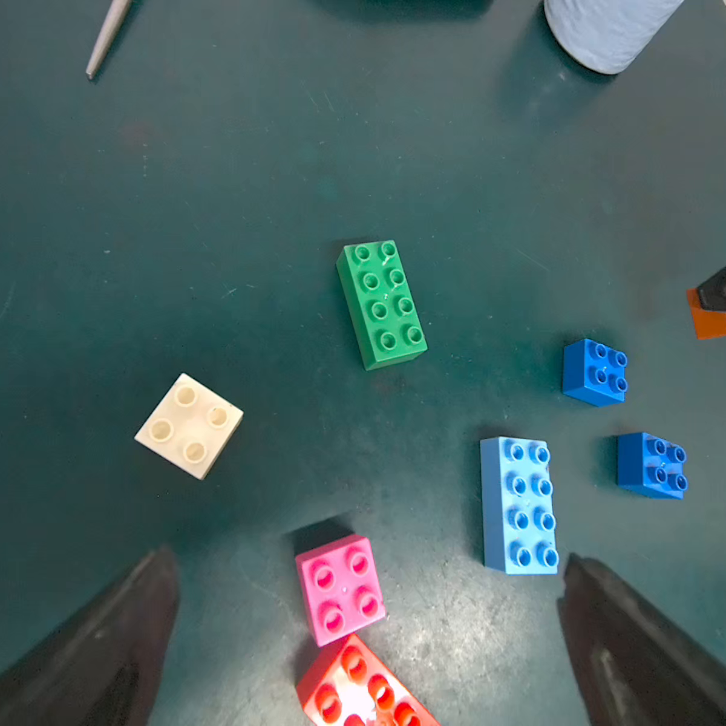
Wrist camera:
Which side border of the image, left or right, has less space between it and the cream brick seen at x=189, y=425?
left

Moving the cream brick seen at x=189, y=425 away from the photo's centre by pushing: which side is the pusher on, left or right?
right

